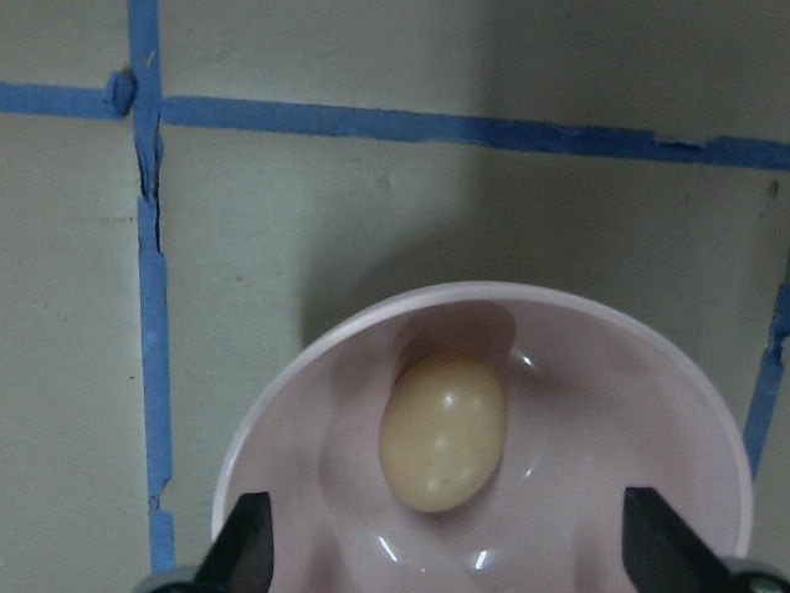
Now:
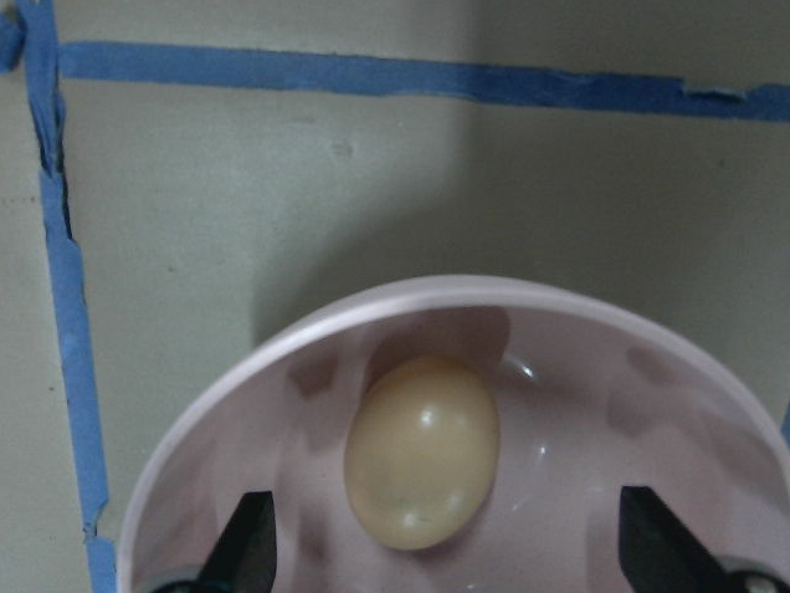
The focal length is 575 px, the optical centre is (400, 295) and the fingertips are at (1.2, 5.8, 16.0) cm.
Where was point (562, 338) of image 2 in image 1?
[560, 336]
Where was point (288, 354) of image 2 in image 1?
[337, 347]
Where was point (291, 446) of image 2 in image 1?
[334, 426]
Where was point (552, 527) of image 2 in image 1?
[551, 499]
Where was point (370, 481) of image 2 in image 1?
[400, 454]
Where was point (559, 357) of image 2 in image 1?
[557, 353]
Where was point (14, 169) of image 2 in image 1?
[117, 195]
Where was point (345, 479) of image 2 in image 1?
[378, 454]
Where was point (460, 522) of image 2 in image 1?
[474, 490]
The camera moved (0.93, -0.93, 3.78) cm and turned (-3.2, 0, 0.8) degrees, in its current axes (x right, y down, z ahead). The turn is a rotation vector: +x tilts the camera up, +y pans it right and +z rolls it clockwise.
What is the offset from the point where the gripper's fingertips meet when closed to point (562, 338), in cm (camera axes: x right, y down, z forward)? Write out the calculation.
Same point in image 1: (560, 336)
Lens distortion: small
With the camera's turn undone = (560, 336) rotated by (3.2, 0, -0.8) degrees = (560, 302)
Shift in y = 302 - 338 = -36 px
Pixels from centre = 302 - 295 = 7 px
Depth = (focal length * move down - pixels from centre * move ahead) / shift = (575 * (-0.93) - 7 * 3.78) / (-36) = (-534.75 - 26.46) / (-36) = -561.21 / (-36) = 15.6 cm
Right of the camera = (x - centre x) * depth / focal length = (562 - 400) * 15.6 / 575 = 4.4 cm
Down from the camera = (y - centre y) * depth / focal length = (338 - 295) * 15.6 / 575 = 1.2 cm
From the fingertips = (right, down, depth) - fingertips = (4.4, 1.2, 15.6) - (1.2, 5.8, 16.0) = (3.2, -4.6, -0.4) cm
Would closing now pinch that exact spot? no
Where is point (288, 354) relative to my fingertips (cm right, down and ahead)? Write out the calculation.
Same point in image 1: (337, 347)
Lens distortion: small
With the camera's turn undone = (337, 347) rotated by (3.2, 0, -0.8) degrees = (338, 316)
Shift in x = 338 - 288 = 50 px
Pixels from centre = 338 - 400 = -62 px
Depth = (focal length * move right - pixels from centre * move ahead) / shift = (575 * 0.93 - (-62) * 3.78) / 50 = (534.75 - (-234.36)) / 50 = 769.11 / 50 = 15.4 cm
Right of the camera = (x - centre x) * depth / focal length = (288 - 400) * 15.4 / 575 = -3.0 cm
Down from the camera = (y - centre y) * depth / focal length = (354 - 295) * 15.4 / 575 = 1.6 cm
From the fingertips = (right, down, depth) - fingertips = (-3.0, 1.6, 15.4) - (1.2, 5.8, 16.0) = (-4.2, -4.2, -0.6) cm
Would closing now pinch that exact spot? no
